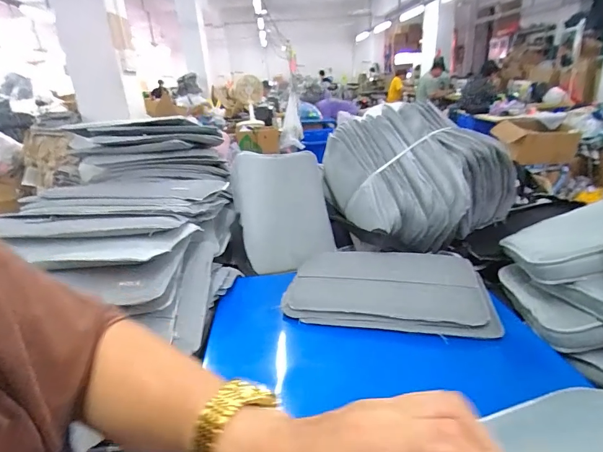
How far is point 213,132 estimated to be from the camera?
3.469 ft

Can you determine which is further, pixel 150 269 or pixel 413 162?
pixel 413 162

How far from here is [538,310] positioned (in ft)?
2.06

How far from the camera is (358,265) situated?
30.90 inches

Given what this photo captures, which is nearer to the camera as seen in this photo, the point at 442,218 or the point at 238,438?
the point at 238,438

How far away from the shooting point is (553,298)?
0.64m

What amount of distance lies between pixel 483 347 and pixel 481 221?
433mm

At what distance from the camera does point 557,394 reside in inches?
17.49

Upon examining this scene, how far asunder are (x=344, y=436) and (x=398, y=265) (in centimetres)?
60.5

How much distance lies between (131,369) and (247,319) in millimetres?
441

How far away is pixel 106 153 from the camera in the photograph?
3.439 feet

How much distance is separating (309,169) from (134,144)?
505 mm

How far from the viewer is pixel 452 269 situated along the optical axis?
2.418ft

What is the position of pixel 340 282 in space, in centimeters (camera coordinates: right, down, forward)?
(7.7, 11.1, 72.3)

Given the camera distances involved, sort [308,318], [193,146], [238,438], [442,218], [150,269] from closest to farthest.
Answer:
1. [238,438]
2. [150,269]
3. [308,318]
4. [442,218]
5. [193,146]

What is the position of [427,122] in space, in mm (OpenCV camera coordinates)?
(327, -266, 945)

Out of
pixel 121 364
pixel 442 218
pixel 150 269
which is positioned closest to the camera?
pixel 121 364

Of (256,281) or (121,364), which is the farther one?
(256,281)

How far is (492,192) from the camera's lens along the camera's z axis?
35.01 inches

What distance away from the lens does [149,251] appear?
1.976 ft

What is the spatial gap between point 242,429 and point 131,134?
3.262 ft

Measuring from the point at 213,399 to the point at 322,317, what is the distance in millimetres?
423

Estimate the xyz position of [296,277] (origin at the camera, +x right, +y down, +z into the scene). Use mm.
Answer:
(-10, 110, 774)
